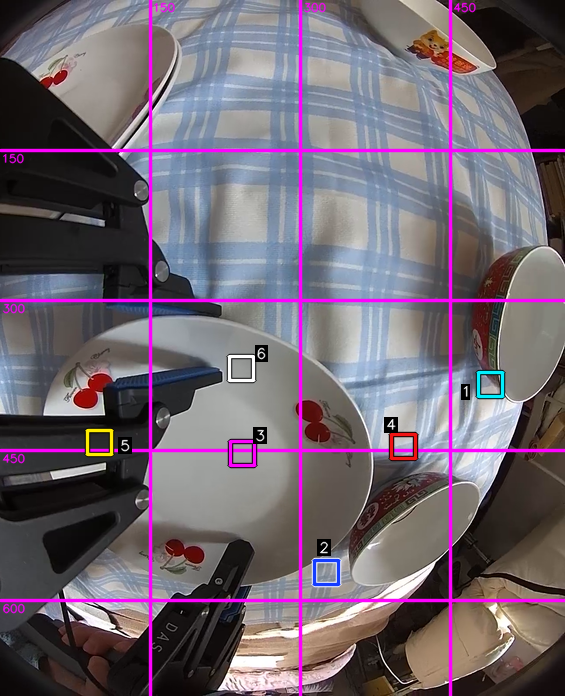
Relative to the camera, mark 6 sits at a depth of 122mm.
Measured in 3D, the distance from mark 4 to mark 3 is 104mm.
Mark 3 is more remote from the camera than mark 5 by 93mm.
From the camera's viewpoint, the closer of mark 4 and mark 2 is mark 4.
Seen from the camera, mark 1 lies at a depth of 172mm.
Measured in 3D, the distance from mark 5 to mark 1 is 249mm.
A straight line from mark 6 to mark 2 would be 224mm long.
